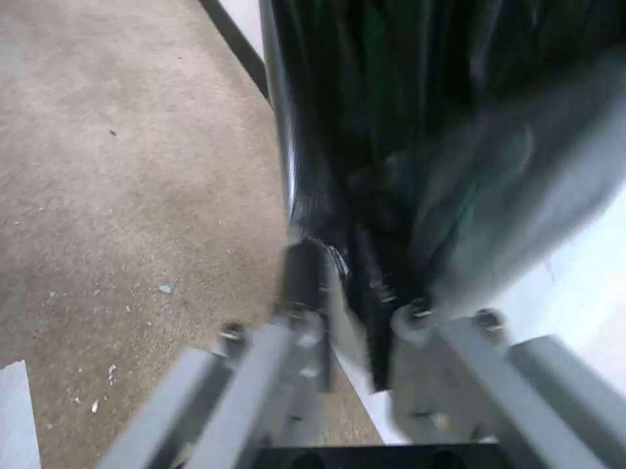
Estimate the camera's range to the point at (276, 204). 607 mm, roughly.
